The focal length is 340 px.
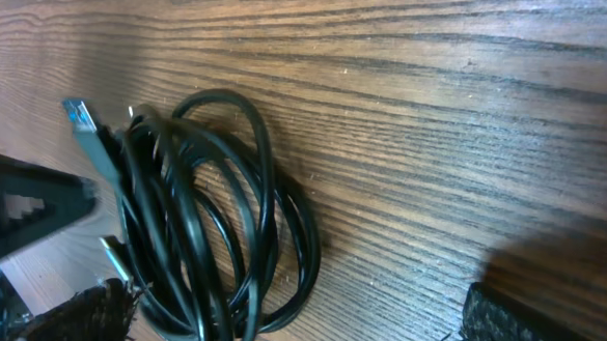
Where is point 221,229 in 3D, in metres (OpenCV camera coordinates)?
(-0.041, 0.030, 0.169)

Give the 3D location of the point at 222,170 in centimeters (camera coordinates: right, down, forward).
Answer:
(-3.6, 0.0, 14.9)

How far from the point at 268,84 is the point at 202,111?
0.154 ft

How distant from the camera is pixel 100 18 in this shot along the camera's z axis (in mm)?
218

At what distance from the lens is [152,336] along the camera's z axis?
248 millimetres

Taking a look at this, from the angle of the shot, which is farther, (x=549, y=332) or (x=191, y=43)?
(x=191, y=43)

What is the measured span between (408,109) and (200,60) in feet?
0.349

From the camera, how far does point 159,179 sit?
136 mm

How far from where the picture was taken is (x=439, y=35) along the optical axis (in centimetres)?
9.7

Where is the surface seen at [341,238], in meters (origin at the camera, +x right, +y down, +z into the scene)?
(0.015, 0.026, 0.130)

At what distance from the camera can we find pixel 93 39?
228 mm

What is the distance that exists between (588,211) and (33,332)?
12.5cm

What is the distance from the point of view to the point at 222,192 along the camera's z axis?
169mm

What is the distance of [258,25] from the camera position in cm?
13.7

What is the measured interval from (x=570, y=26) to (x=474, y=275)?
0.071 meters

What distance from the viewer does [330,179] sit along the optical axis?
12.9cm

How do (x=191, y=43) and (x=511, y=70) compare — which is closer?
(x=511, y=70)

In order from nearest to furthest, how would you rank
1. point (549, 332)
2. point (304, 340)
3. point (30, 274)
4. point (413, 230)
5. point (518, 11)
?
1. point (549, 332)
2. point (518, 11)
3. point (413, 230)
4. point (304, 340)
5. point (30, 274)

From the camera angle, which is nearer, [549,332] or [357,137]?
[549,332]

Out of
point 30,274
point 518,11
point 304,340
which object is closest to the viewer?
point 518,11

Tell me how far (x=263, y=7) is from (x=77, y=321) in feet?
0.398

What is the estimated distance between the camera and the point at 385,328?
0.124m
